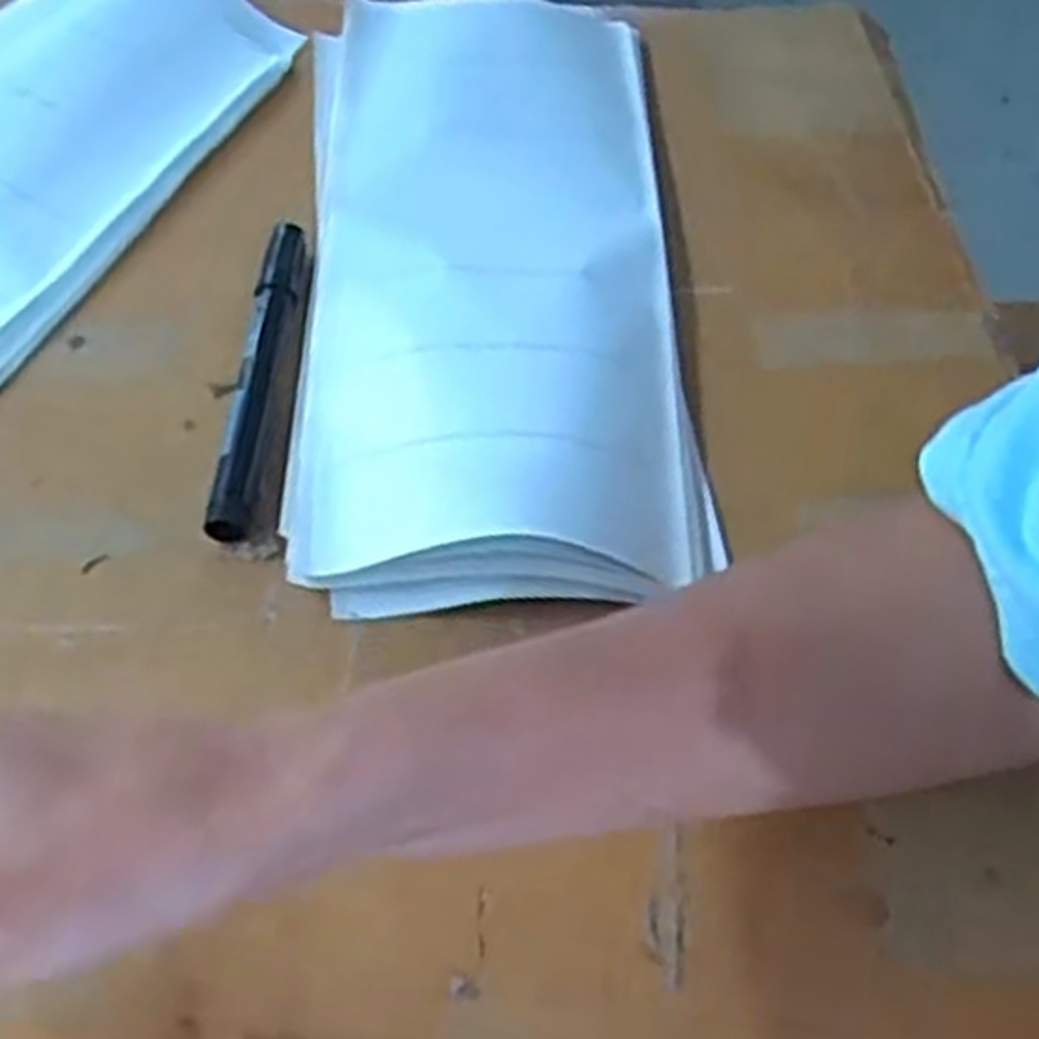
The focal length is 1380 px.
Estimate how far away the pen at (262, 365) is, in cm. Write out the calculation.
Edges: (300, 226), (235, 547)
Real size across the line of sight ≈ 11.3 cm
Size in the image = sqrt((300 - 235)^2 + (547 - 226)^2) = 328 px
Depth = focal length * real size / size in the image = 1380 * 11.3 / 328 = 47.5 cm
